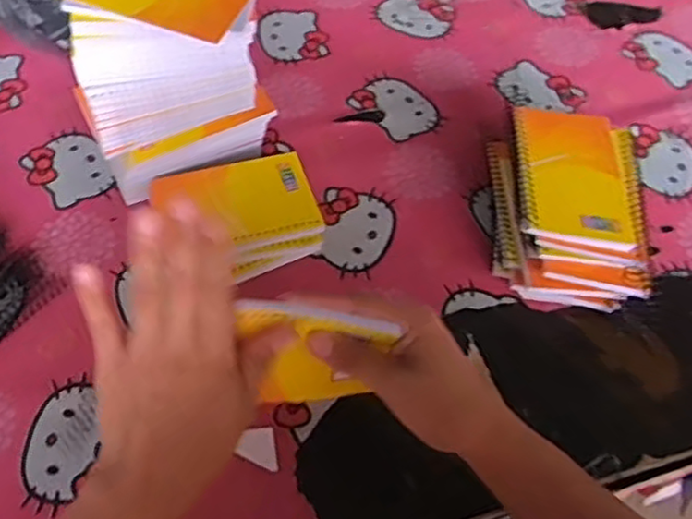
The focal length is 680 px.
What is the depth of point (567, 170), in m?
0.549
